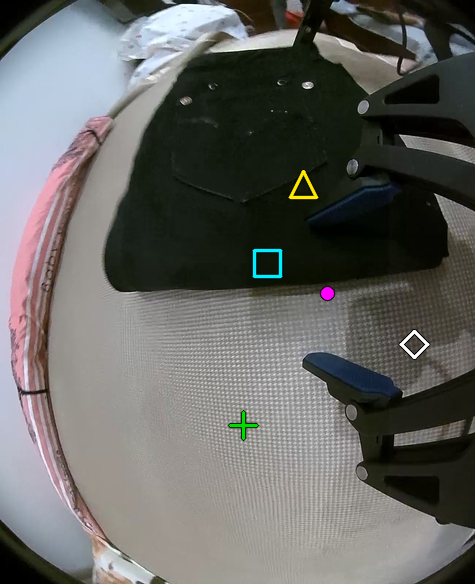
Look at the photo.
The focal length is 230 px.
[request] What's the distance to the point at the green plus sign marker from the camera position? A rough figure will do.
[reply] roughly 5 inches
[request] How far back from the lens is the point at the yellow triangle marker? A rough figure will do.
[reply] roughly 5 inches
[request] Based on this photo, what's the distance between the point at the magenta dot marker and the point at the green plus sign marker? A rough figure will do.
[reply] roughly 4 inches
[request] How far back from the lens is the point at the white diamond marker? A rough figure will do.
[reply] roughly 4 inches
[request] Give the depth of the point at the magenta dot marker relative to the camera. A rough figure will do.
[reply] roughly 5 inches
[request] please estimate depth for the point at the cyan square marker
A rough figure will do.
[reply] roughly 5 inches
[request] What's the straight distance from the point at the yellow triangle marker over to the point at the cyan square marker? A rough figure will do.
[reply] roughly 2 inches
